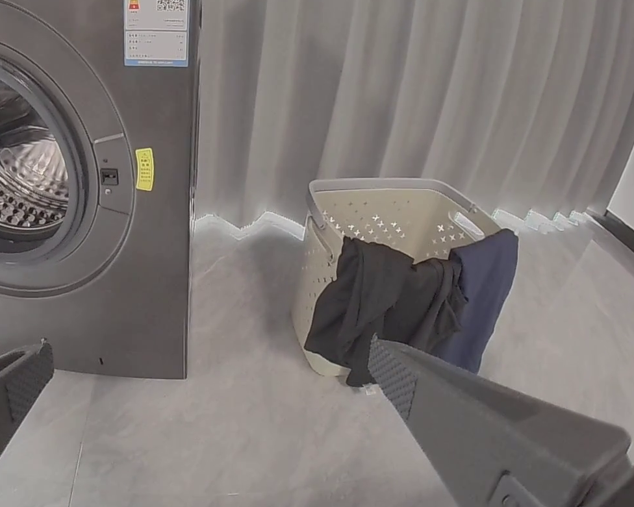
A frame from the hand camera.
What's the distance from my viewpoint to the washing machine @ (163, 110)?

30.6cm from the camera.

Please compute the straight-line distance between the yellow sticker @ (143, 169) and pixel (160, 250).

approx 12.4cm

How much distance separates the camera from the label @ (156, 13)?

Estimated at 24.2cm.

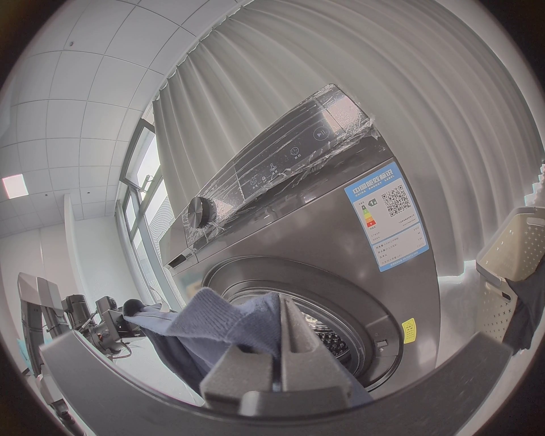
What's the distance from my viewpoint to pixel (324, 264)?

17.9cm from the camera.

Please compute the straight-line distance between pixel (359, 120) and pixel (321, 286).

approx 21.2cm

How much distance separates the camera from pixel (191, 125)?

Estimated at 98.2cm.

